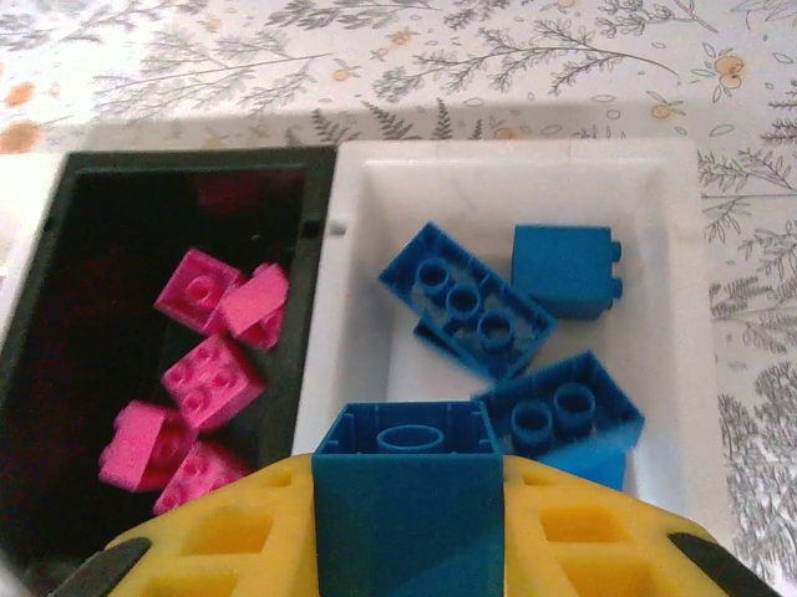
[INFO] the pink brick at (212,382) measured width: 0.036 m
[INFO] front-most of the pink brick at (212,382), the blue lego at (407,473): The blue lego
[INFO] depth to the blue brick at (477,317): 0.183 m
